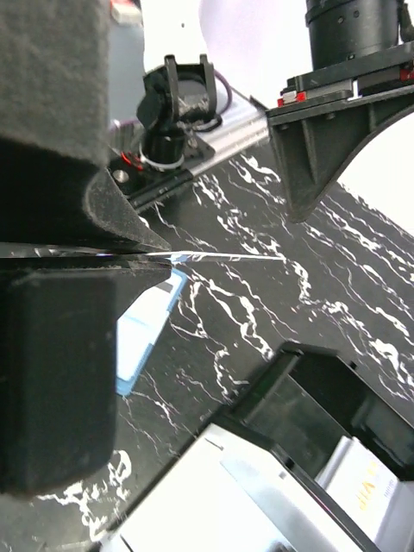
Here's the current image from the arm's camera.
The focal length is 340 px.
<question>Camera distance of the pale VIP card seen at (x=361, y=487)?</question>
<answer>12.1 in</answer>
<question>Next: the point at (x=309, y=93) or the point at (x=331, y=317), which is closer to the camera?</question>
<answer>the point at (x=309, y=93)</answer>
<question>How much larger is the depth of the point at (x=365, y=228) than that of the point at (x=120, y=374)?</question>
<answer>9.5 in</answer>
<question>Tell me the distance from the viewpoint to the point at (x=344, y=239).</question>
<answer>20.9 in</answer>
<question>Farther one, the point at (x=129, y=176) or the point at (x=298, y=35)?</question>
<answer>the point at (x=298, y=35)</answer>
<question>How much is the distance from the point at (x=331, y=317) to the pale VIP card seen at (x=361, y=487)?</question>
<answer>7.5 in</answer>
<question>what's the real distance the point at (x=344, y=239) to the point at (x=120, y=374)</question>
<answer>15.6 in</answer>
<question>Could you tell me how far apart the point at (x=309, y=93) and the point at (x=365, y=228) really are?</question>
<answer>16.0 in</answer>
